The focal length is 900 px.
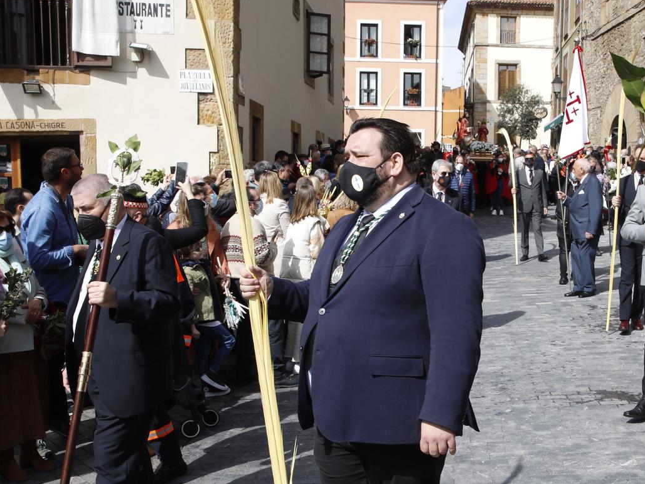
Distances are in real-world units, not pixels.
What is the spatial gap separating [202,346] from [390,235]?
4642 mm

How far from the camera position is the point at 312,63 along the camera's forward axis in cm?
2146

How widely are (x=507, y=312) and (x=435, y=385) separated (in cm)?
883

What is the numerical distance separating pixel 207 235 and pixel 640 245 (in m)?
3.87

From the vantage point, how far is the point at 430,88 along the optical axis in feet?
146

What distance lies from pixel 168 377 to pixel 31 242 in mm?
2744

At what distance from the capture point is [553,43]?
47.5 metres

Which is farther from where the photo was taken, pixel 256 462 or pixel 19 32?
pixel 19 32

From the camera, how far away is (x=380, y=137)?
3.41m

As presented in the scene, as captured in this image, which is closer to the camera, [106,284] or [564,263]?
[106,284]

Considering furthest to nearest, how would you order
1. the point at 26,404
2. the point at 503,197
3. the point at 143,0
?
1. the point at 503,197
2. the point at 143,0
3. the point at 26,404

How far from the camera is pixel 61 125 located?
1317 cm

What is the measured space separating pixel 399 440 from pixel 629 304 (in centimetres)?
797

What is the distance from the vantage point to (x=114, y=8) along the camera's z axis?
1290cm

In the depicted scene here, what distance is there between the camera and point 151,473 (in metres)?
4.57

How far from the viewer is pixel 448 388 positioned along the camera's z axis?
304cm

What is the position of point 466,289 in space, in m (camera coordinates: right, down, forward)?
(0.51, 0.17, 3.14)

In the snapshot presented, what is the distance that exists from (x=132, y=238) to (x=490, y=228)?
66.2ft

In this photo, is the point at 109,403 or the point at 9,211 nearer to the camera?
the point at 109,403

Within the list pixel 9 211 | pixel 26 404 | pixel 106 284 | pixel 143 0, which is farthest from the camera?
pixel 143 0

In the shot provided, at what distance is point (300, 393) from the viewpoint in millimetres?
3551

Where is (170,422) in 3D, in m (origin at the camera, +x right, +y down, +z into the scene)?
(-0.96, 1.15, 5.80)

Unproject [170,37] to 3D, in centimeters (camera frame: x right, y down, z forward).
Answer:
(-212, -287, 1320)
